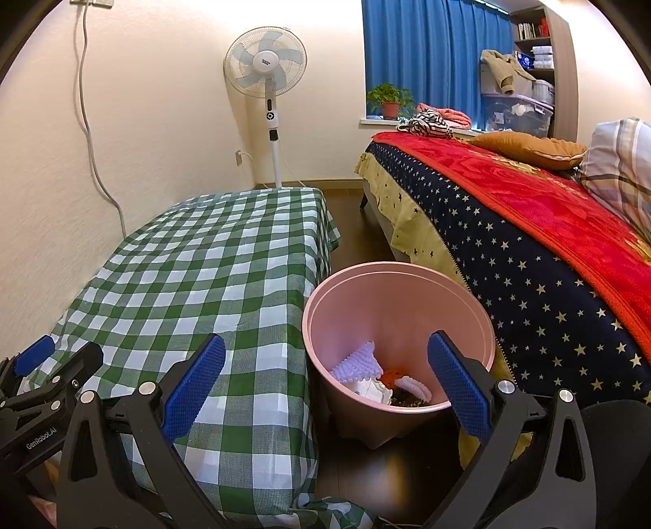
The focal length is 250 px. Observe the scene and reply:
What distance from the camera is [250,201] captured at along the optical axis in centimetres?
60.9

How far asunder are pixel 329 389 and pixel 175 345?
0.607ft

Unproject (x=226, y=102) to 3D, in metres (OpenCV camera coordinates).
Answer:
(-0.520, -0.868, 1.036)

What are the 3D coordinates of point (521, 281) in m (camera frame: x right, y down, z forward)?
(0.221, 0.016, 0.218)

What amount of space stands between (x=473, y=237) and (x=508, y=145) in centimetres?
65.2

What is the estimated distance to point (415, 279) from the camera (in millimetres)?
383

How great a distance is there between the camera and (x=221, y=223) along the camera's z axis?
52.4cm

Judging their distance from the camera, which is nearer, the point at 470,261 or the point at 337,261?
the point at 470,261

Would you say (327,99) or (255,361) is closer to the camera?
(255,361)

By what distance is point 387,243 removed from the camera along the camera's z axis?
43.86 inches

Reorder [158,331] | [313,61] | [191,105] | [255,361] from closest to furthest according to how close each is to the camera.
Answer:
[255,361] < [158,331] < [191,105] < [313,61]

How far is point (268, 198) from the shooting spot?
0.610 metres

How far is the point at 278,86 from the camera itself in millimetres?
1082

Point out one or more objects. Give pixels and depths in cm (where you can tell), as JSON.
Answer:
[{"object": "dark floor", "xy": [350, 228], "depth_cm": 125.0}, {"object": "bed", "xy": [509, 228], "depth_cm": 24.4}, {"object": "table", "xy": [212, 261], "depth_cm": 39.6}, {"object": "brown cushion", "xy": [529, 149]}, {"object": "pink bin", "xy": [391, 293], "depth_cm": 40.2}, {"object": "red blanket", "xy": [529, 191], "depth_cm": 28.0}]

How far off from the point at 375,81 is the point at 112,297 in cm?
230.8

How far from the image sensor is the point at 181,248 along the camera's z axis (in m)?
0.434

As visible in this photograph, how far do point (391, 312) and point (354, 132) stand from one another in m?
1.436

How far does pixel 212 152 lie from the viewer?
3.141 feet
